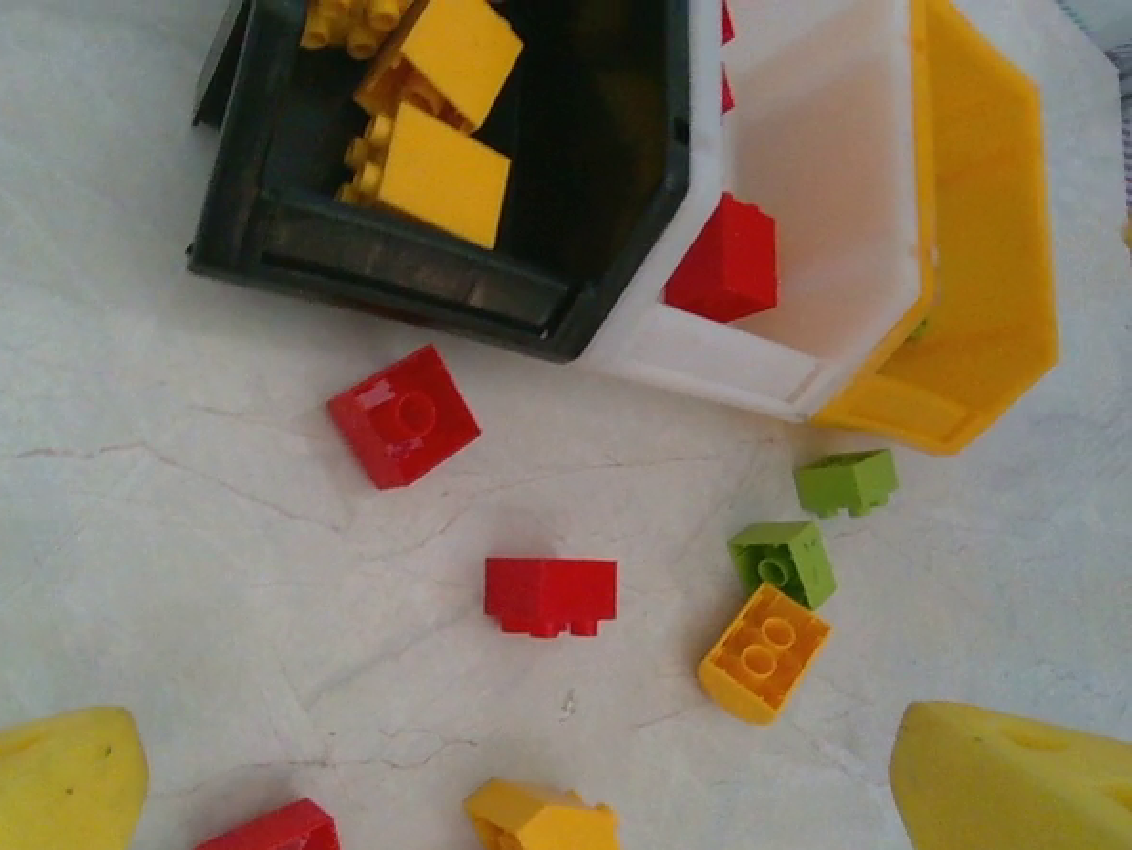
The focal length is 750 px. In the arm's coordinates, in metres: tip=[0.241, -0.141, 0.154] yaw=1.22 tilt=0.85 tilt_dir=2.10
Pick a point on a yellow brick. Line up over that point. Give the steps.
Yellow brick: pixel (545, 841)
Where the gripper would land: (221, 660)
Offset right in the picture ≈ 0.085 m
Offset up in the picture ≈ -0.055 m
Picture right, in the arm's axes = (cos(yaw), sin(yaw)) = (cos(1.22), sin(1.22)) = (0.344, 0.939)
Picture up, in the arm's axes = (-sin(yaw), cos(yaw)) = (-0.939, 0.344)
Move = offset right · picture right + offset up · picture up = 0.085 · (0.344, 0.939) + (-0.055) · (-0.939, 0.344) = (0.081, 0.061) m
Goal = tip + move = (0.241, -0.141) + (0.081, 0.061) = (0.322, -0.080) m
Distance to move = √(0.081² + 0.061²) = 0.101 m
Lined up already (within 0.02 m)? 0.101 ≥ 0.02, so no
